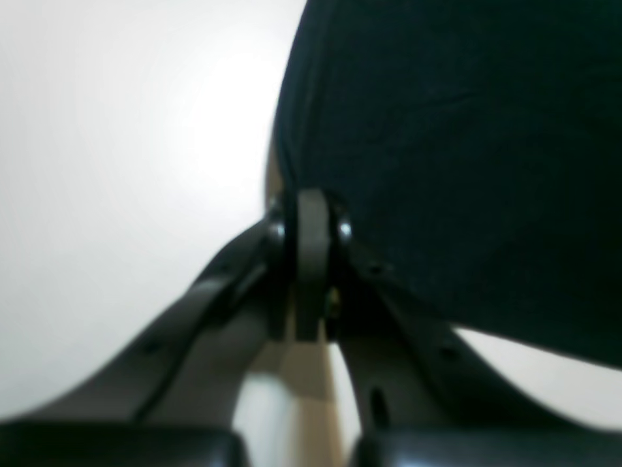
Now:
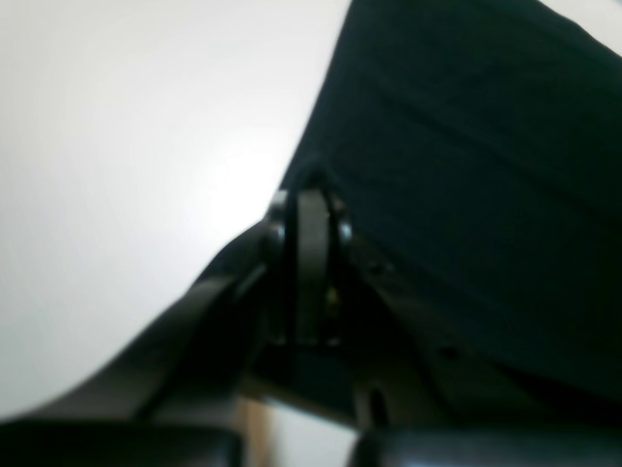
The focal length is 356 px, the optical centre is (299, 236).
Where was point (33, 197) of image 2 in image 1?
out of view
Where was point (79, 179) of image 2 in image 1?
out of view
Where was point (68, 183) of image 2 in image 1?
out of view
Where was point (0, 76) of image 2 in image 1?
out of view
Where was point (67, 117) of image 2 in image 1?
out of view
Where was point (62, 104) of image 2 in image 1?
out of view
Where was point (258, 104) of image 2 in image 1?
out of view
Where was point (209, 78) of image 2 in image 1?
out of view
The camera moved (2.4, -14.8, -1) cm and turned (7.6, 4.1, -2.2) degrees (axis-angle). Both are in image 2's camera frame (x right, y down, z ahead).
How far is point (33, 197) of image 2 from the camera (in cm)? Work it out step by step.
Same point in image 1: out of view, so can't triangulate
Estimated depth ≈ 15.8 cm
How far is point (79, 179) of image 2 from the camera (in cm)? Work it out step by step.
Same point in image 1: out of view, so can't triangulate
Estimated depth ≈ 16.6 cm
